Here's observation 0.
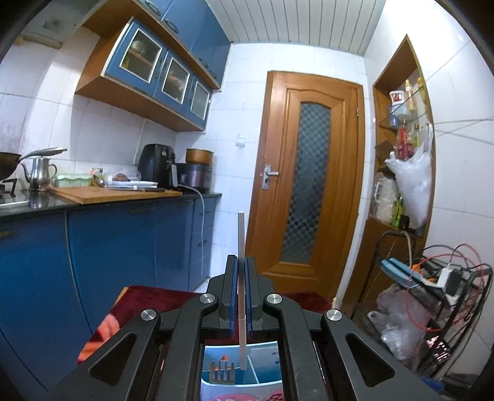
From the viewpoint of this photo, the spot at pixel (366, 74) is one hundred eleven centimetres away.
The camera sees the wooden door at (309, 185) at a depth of one hundred thirty-six centimetres.
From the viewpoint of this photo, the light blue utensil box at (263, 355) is twenty centimetres away.
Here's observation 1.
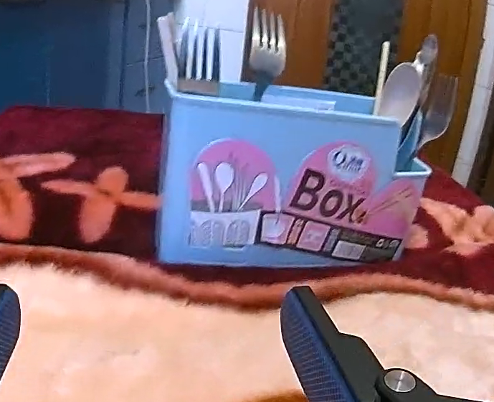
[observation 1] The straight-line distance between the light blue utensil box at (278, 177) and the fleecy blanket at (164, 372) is thirteen centimetres.
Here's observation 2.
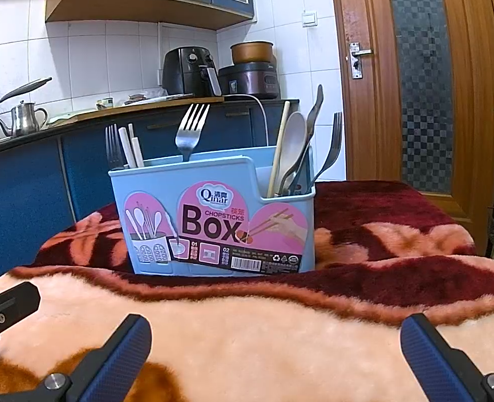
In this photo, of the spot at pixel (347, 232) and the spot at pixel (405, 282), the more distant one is the spot at pixel (347, 232).
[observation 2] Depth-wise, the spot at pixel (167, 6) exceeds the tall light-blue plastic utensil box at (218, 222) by ninety-five centimetres.
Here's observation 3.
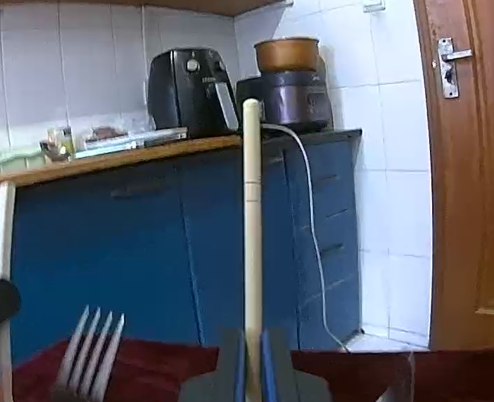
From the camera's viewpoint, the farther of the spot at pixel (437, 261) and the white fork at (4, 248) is the spot at pixel (437, 261).
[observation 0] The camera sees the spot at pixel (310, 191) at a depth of one hundred thirty-seven centimetres.
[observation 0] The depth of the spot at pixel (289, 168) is one hundred thirty-six centimetres.
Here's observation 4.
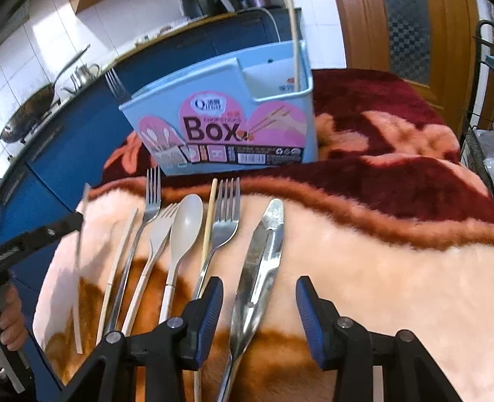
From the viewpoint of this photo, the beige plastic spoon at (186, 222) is seventeen centimetres away.
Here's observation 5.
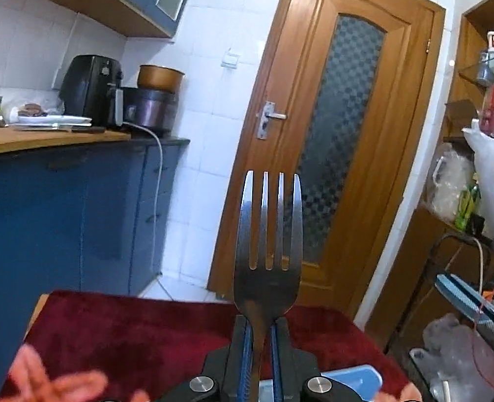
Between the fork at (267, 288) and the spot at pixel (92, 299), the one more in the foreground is the fork at (267, 288).
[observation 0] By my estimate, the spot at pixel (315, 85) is one hundred twenty-five centimetres from the camera.
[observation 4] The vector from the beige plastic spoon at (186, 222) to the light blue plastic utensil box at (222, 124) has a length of nine centimetres.
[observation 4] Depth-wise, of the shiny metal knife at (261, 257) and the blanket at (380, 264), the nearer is the blanket.
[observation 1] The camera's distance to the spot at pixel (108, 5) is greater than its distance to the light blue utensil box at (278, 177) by eighty-three centimetres.
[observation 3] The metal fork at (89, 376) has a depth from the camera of seventeen centimetres.
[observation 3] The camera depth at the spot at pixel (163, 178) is ninety centimetres.
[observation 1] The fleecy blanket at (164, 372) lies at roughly nineteen centimetres from the camera.
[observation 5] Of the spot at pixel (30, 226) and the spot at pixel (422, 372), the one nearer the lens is the spot at pixel (422, 372).
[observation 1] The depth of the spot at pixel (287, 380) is twenty centimetres.
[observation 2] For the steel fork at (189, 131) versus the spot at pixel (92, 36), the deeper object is the spot at pixel (92, 36).
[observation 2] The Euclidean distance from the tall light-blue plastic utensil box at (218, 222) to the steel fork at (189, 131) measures eleven centimetres.
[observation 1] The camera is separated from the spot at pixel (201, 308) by twenty-four centimetres.
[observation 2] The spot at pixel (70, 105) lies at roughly one hundred fourteen centimetres from the camera.
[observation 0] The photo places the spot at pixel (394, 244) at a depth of sixty-two centimetres.
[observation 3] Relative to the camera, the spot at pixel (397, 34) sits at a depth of one hundred twenty-nine centimetres.
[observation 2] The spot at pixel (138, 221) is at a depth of twenty-eight centimetres.
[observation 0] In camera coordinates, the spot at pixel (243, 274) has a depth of twelve centimetres.
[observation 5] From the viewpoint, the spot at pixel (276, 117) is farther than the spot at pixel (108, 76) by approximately thirty-seven centimetres.
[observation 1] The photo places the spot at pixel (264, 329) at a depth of twenty-three centimetres.
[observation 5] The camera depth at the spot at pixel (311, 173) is one hundred forty-three centimetres.
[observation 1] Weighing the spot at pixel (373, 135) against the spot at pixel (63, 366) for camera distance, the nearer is the spot at pixel (63, 366).
